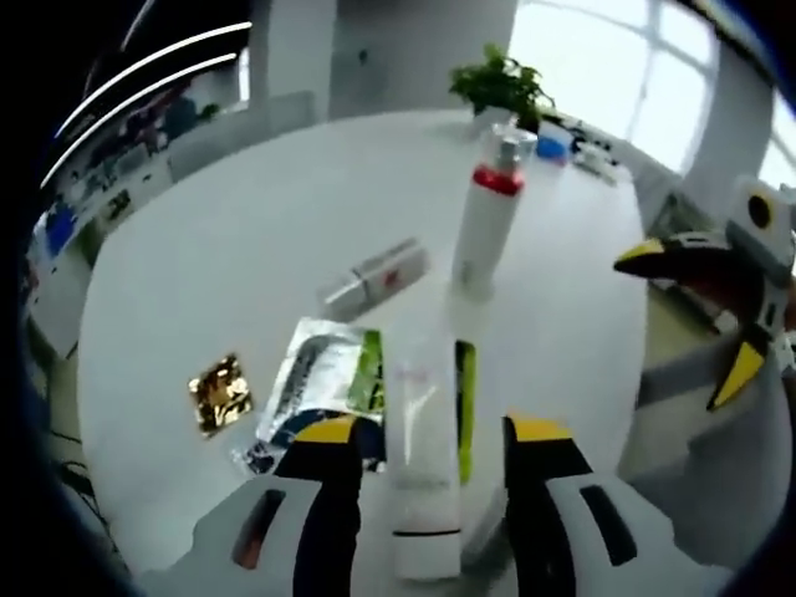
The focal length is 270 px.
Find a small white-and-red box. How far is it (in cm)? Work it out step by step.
Location: (377, 276)
Opposite edges: (361, 263), (384, 301)
Size in the image = sqrt((384 - 361)**2 + (301 - 263)**2) = 44 px
True size ~ 4.2 cm
Distance = focal length * true size / size in the image = 270 * 4.2 / 44 = 25.8 cm
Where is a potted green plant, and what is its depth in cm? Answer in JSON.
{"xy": [501, 85], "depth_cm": 62.8}
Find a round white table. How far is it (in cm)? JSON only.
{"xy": [249, 236], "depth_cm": 31.1}
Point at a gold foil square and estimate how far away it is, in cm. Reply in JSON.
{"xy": [220, 393], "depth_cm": 16.9}
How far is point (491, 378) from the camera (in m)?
0.211
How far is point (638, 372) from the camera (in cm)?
21.8
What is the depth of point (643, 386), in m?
0.207
